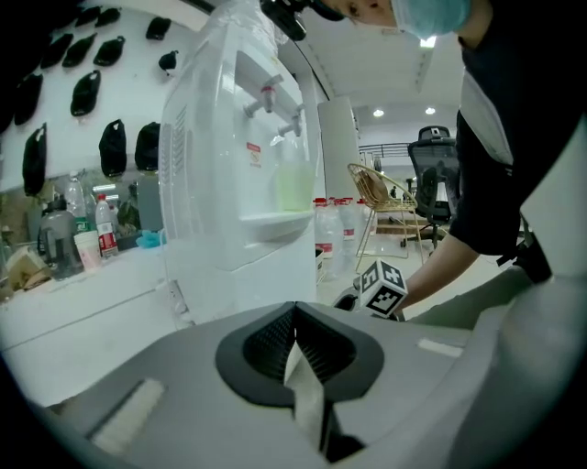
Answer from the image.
Query: What's the 3D distance the spot at pixel (204, 122) to the spot at pixel (400, 158)?
[A] 4.319 m
[B] 7.969 m
[C] 2.341 m
Result: [B] 7.969 m
Query: What's the 3D distance the spot at pixel (258, 225) to the spot at pixel (186, 163)?
[A] 0.071 m
[B] 0.145 m
[C] 0.294 m
Result: [B] 0.145 m
Query: What's the 3D distance the spot at pixel (245, 207) to the spot at pixel (349, 112)?
[A] 3.985 m
[B] 1.907 m
[C] 8.325 m
Result: [B] 1.907 m
